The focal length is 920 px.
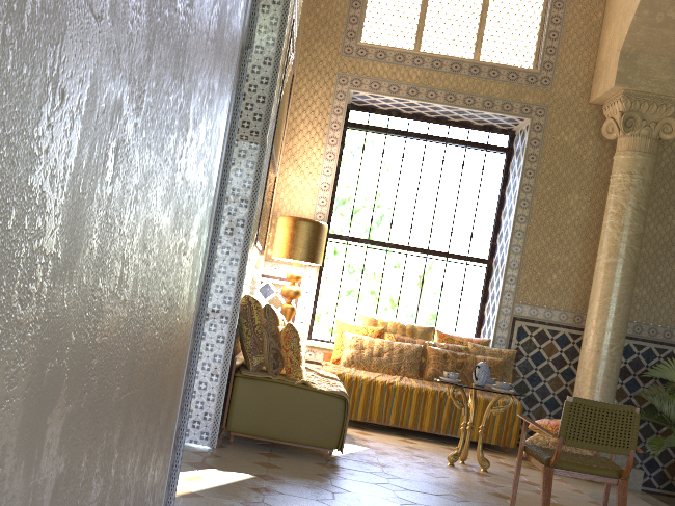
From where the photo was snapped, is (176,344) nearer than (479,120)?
Yes

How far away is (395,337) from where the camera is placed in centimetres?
1380

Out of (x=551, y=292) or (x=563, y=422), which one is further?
(x=551, y=292)

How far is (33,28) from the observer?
1756mm

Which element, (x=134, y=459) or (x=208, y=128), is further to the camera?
(x=208, y=128)

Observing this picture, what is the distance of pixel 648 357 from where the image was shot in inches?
568

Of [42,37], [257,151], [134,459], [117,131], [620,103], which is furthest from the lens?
[620,103]

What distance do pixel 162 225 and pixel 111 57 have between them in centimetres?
136

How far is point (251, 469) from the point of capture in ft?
27.6

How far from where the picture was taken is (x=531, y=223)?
47.4 feet

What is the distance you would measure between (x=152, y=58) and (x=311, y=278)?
11338 millimetres

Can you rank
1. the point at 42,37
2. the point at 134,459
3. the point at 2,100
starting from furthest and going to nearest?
the point at 134,459 > the point at 42,37 > the point at 2,100

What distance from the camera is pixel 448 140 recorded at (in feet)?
50.6

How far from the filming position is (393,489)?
8.67 metres

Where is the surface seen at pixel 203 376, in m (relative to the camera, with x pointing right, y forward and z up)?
(-1.35, 9.14, -1.24)

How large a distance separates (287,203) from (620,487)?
24.9 ft

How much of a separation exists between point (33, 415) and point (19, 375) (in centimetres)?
21

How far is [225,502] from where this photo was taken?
6.86 metres

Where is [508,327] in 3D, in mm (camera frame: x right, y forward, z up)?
(2609, 14344, -1156)

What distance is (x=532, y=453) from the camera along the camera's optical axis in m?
8.36

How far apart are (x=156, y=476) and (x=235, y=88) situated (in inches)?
93.0

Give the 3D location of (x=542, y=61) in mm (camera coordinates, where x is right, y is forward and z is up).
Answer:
(3113, 14586, 2907)

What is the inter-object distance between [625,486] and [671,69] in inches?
295
